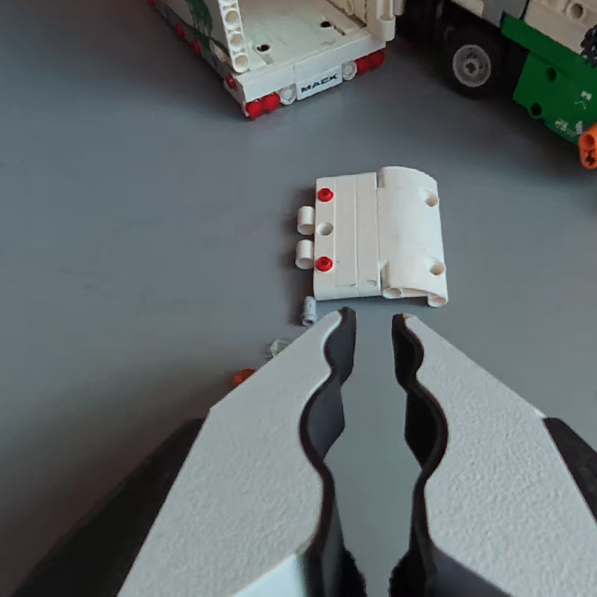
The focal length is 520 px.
Prompt: Camera-to-spot at pixel (x=547, y=138) range?
(1) 2 inches (2) 4 inches (3) 9 inches
Response: (3) 9 inches

Prompt: Which one is less deep in the scene, the spot at pixel (x=183, y=189) or the spot at pixel (x=590, y=283)?
(1) the spot at pixel (x=590, y=283) (2) the spot at pixel (x=183, y=189)
Response: (1) the spot at pixel (x=590, y=283)

Prompt: Estimate the real-world distance between the spot at pixel (x=183, y=189) and the spot at pixel (x=499, y=92).
(1) 2 inches (2) 6 inches (3) 3 inches
Response: (2) 6 inches

Prompt: Find the depth of the spot at pixel (x=451, y=302).
(1) 7 inches (2) 11 inches
Response: (1) 7 inches

Prompt: Checking: how far is the spot at pixel (x=590, y=283) from the spot at pixel (x=437, y=145)?
(1) 4 inches (2) 6 inches
Response: (1) 4 inches

Prompt: I need to know if the spot at pixel (x=437, y=145) is closer than 20 inches to the camera.
(1) Yes (2) No
Response: (1) Yes

